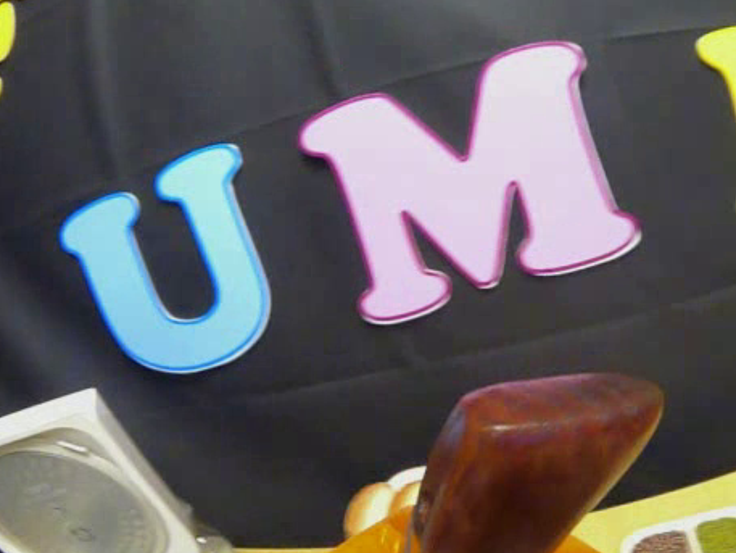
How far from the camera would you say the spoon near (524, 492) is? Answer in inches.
~2.4 in.
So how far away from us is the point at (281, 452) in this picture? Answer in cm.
~70.3 cm.
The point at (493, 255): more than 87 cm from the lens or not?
Nope.
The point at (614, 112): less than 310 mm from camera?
Nope.
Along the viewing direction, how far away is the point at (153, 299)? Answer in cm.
~69.8 cm.
